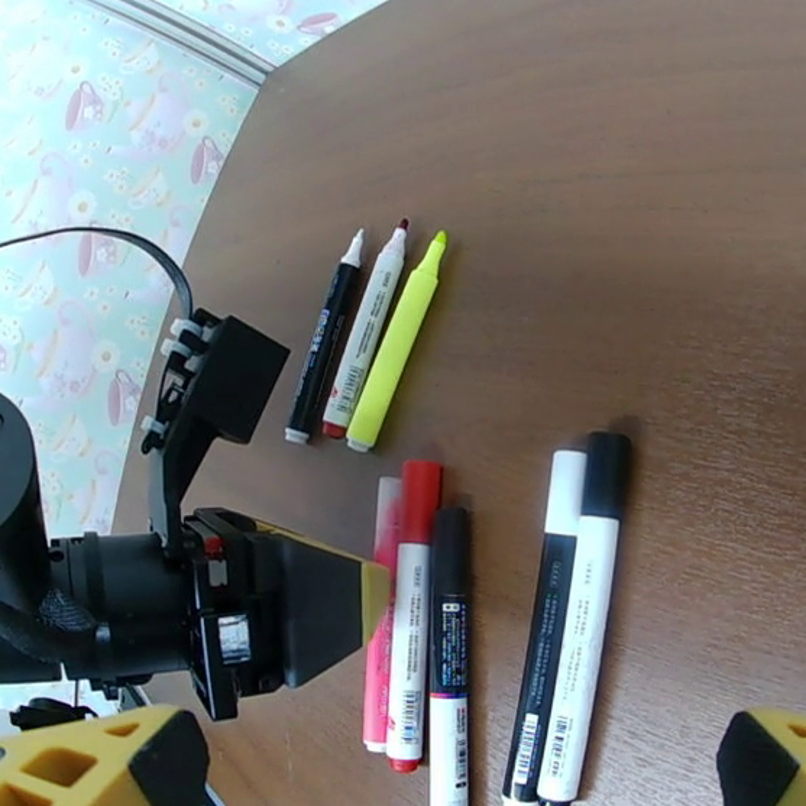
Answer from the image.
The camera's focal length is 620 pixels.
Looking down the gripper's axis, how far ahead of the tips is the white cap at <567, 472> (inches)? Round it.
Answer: 5 in
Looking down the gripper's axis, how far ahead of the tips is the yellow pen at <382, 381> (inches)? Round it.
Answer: 9 in
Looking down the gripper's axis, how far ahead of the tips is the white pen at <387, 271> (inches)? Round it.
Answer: 11 in
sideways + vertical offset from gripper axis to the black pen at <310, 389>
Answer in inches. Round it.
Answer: left 4 in / down 2 in
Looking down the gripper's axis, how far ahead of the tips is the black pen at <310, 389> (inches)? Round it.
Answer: 11 in
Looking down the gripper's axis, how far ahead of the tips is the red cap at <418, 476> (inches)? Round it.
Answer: 7 in
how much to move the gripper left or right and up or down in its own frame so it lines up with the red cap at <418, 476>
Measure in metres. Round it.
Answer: left 0.03 m / down 0.06 m
